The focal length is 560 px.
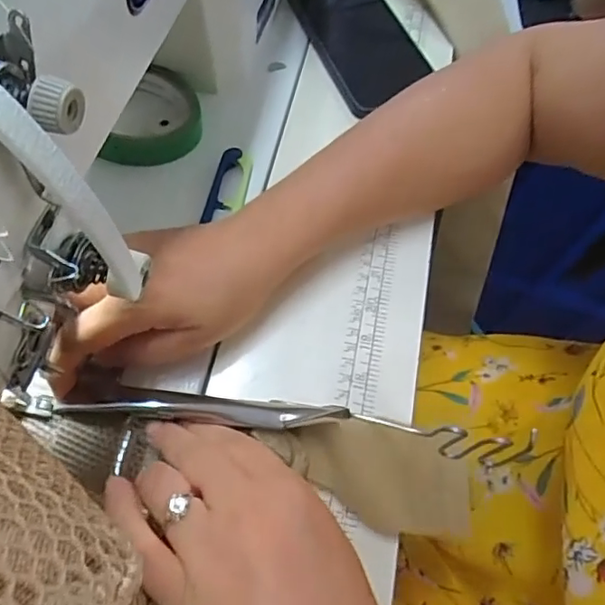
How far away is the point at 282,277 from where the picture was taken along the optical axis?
33.0 cm

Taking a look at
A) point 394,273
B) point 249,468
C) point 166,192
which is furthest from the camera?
point 166,192

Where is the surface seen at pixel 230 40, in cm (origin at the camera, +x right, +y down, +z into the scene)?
(-5.4, -19.6, 40.6)

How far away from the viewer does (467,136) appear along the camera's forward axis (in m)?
0.346

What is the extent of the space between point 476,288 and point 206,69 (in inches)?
14.26

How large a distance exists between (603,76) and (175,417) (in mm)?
315

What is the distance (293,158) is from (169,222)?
10.6 cm

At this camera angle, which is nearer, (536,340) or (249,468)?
(249,468)

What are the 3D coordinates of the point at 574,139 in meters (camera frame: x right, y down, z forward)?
(0.168, -0.101, 0.344)

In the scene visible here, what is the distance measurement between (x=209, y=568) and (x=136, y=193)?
276mm

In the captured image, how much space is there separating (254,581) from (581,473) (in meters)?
0.153

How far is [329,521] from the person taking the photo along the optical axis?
236mm

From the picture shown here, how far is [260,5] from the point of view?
16.71 inches

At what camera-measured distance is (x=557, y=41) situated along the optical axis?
1.122 ft

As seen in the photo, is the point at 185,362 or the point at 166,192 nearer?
the point at 185,362

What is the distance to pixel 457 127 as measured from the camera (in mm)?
343

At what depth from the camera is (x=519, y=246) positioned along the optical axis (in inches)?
28.95

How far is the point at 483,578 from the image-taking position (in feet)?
1.335

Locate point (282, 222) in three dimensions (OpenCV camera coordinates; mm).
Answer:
(-11, -46, 317)

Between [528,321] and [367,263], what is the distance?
0.529 m

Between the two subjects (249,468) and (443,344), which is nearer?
(249,468)

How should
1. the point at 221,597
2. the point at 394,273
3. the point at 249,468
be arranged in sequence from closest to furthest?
the point at 221,597 < the point at 249,468 < the point at 394,273

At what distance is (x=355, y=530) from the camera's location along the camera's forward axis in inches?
11.81
